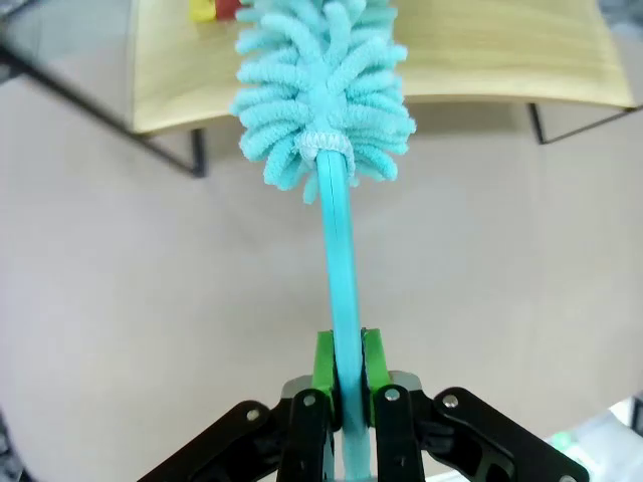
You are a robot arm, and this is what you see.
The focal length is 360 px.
Between point [356, 407] and point [567, 25], which is at greater depth? Format: JSON -> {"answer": "point [567, 25]"}
closer one? point [595, 170] / point [439, 71]
Format: JSON -> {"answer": "point [439, 71]"}
Of point [395, 416] and point [474, 303], which has the smaller depth? Format: JSON -> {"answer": "point [395, 416]"}
Depth estimate for point [395, 357], please. Measure in inches. No need to be exact. Format: JSON -> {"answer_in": 15}
